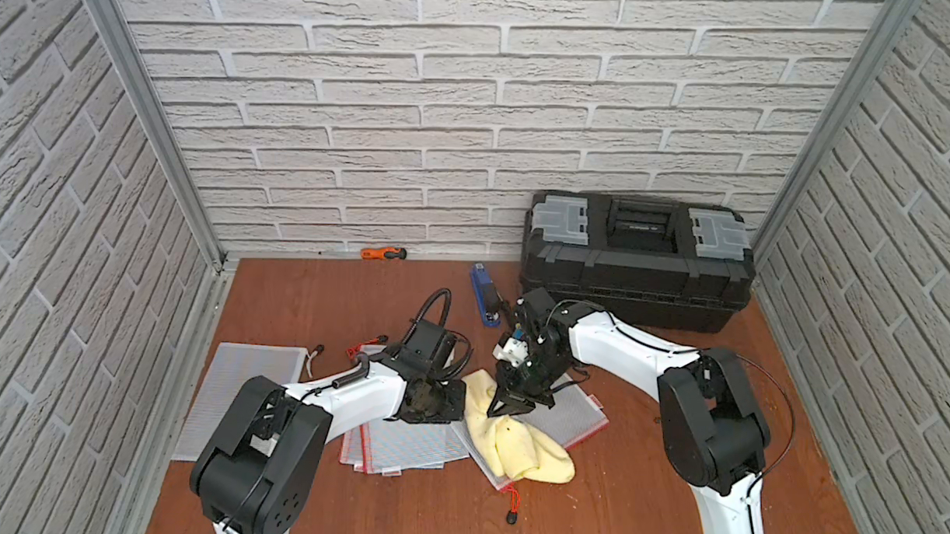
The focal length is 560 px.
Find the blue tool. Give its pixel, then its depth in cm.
(491, 300), 108.1 cm
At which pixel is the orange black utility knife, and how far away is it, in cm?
(368, 251), 124.3 cm
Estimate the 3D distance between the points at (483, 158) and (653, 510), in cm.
69.3
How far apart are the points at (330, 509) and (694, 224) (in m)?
0.812
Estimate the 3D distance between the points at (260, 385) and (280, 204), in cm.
71.1
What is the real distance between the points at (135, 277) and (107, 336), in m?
0.125
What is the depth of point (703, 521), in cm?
63.6
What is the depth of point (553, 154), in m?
1.072
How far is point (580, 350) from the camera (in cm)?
74.6
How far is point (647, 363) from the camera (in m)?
0.631
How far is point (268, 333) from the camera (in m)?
1.105
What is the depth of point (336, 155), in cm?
107.6
